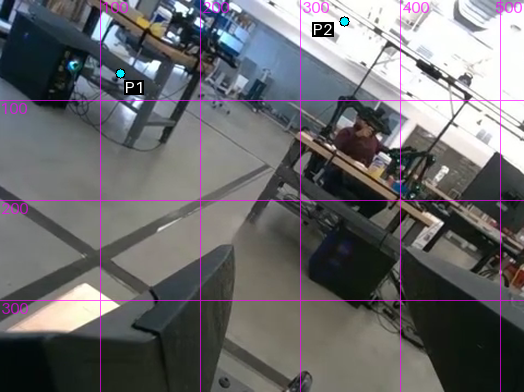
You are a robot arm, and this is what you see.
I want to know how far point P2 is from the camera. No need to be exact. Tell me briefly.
I'd say 4.5 m.
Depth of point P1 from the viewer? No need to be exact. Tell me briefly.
Approximately 2.9 m.
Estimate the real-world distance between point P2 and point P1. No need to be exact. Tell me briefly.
Roughly 3.0 m in a straight line.
